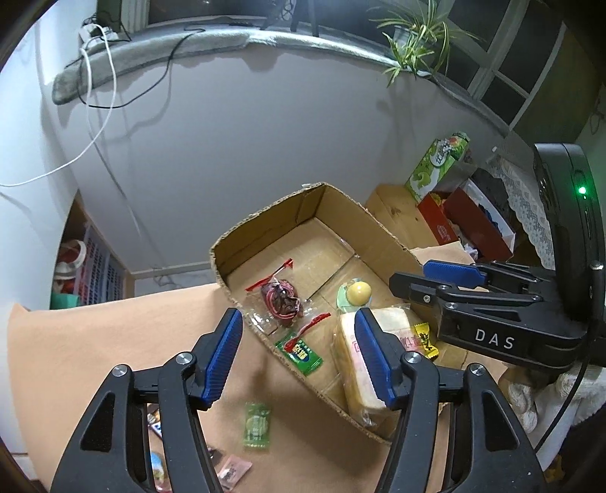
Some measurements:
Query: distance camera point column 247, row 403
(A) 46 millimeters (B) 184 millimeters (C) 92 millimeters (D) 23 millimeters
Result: B
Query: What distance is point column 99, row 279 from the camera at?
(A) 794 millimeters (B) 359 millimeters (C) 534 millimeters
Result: C
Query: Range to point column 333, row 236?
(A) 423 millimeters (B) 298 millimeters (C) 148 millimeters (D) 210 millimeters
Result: B
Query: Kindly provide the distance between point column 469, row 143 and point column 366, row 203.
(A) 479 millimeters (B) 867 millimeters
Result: A
